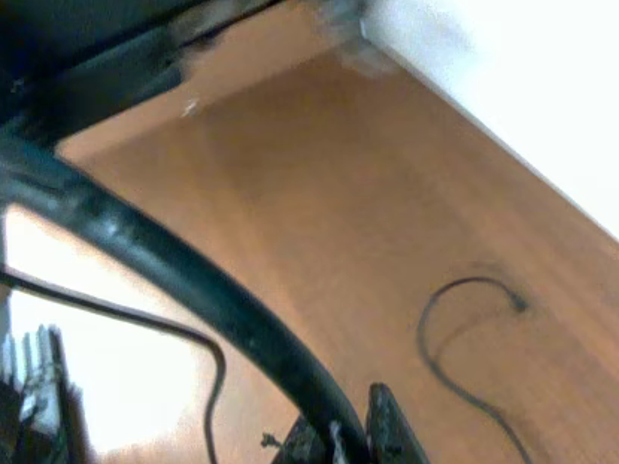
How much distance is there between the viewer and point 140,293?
75.4cm

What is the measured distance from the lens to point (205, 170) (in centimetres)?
89.9

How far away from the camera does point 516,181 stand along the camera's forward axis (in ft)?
2.38

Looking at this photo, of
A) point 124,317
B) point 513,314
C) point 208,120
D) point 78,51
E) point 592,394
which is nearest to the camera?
point 78,51

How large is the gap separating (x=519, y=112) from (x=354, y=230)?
307 millimetres

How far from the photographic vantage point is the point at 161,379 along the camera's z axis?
0.65 metres

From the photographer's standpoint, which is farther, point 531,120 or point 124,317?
point 124,317

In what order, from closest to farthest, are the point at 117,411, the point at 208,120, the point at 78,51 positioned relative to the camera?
the point at 78,51
the point at 117,411
the point at 208,120

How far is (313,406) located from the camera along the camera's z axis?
71 millimetres

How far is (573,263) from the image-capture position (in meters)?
0.62

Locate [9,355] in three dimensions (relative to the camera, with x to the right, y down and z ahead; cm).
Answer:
(-41.7, 17.3, 71.1)

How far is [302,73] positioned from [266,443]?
0.74m

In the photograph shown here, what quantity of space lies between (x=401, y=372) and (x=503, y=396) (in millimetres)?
121

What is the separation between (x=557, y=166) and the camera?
0.68 metres

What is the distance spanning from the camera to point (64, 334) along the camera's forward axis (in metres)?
0.74

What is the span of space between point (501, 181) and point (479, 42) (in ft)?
0.70

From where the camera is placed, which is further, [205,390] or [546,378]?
[205,390]

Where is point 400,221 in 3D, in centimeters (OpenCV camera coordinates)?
(13.9, -1.6, 72.9)

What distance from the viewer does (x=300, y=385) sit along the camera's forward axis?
7.0cm

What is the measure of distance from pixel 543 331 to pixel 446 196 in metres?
0.26

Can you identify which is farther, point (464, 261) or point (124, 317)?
point (124, 317)

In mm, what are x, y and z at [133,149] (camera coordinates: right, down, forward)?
(-341, -160, 983)

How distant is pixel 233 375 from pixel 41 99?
52.1 centimetres
